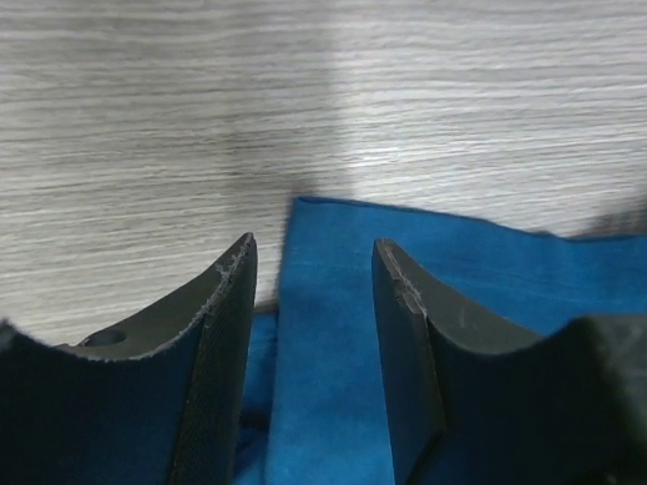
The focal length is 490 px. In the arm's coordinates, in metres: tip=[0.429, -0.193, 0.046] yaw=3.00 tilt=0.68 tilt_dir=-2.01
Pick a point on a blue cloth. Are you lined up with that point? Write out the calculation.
Blue cloth: at (542, 279)
Where the gripper would land if it went straight down: (300, 221)
Gap right in the image ≈ 0.092 m
Gap up in the image ≈ -0.026 m
Image right, in the arm's axes = (cos(yaw), sin(yaw)) = (cos(3.00), sin(3.00)) = (-0.990, 0.141)
Image up, in the arm's axes = (-sin(yaw), cos(yaw)) = (-0.141, -0.990)
Move = gap right * image right + gap up * image up = 0.092 * (-0.990, 0.141) + (-0.026) * (-0.141, -0.990) = (-0.087, 0.039) m
Target = tip + move = (0.429, -0.193) + (-0.087, 0.039) = (0.342, -0.154) m
Length of the move = sqrt((-0.087)^2 + 0.039^2) = 0.095 m
Lined up (within 0.02 m)? 0.095 >= 0.02, so no
